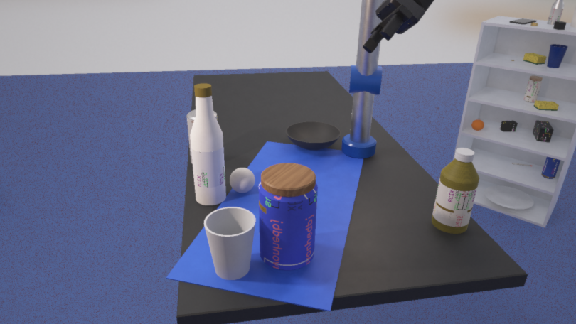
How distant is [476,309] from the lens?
1.78 metres

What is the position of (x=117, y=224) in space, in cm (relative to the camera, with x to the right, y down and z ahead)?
(-90.0, 33.3, 226.9)

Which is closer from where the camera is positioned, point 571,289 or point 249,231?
point 249,231

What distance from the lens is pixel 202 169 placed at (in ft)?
2.63

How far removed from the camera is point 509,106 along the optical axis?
2.22 m

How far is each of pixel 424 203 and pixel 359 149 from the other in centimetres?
22.0

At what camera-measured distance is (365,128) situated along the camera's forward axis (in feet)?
3.32

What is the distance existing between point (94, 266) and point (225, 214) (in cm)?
157.9

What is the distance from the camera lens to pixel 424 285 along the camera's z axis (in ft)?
2.13

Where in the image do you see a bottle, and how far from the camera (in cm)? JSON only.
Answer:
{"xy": [456, 193], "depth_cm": 73.4}

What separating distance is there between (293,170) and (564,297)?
1.77 meters

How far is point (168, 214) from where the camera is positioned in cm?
236.6

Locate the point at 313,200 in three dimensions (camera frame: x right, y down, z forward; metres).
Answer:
(0.037, 0.057, 0.631)

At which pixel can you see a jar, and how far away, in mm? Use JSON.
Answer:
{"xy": [287, 215], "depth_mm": 619}

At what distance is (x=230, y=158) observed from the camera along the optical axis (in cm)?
102.7

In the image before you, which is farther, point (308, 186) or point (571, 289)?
point (571, 289)

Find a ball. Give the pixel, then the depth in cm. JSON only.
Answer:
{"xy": [242, 180], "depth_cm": 84.9}

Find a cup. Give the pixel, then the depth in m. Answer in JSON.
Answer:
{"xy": [230, 247], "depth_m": 0.613}

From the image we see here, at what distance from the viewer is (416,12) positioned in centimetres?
62.7

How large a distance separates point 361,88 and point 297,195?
43.8 cm

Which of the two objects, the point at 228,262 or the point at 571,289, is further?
the point at 571,289
